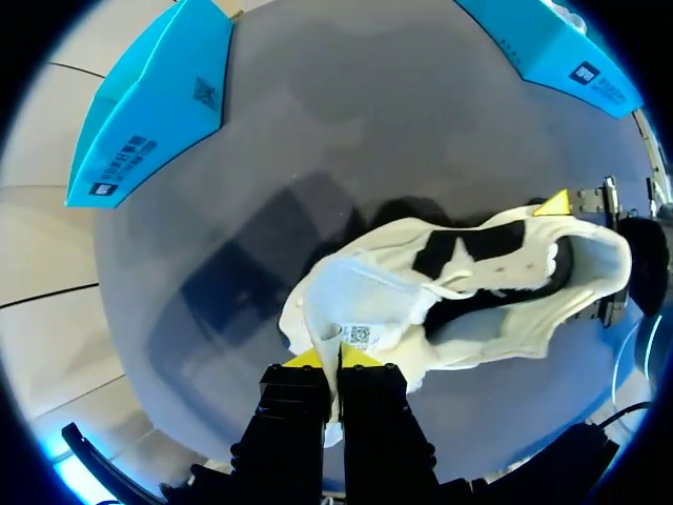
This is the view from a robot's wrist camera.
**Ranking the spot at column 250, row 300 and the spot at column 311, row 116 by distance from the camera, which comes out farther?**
the spot at column 250, row 300

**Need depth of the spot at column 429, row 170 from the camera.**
7.2 inches

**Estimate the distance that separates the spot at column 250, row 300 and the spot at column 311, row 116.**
8.3 inches

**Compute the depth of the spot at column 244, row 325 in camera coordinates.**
9.3 inches

